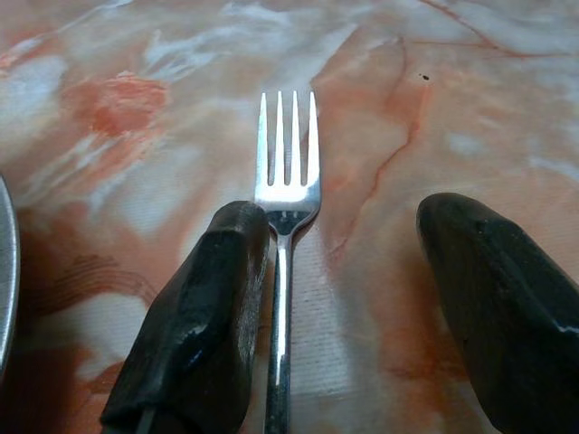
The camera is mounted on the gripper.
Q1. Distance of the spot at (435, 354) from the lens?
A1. 98 millimeters.

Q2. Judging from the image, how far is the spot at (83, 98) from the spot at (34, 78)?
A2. 35 millimeters.

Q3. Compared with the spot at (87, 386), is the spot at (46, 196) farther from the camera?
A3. Yes.

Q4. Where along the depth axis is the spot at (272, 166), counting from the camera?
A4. 138 millimeters.

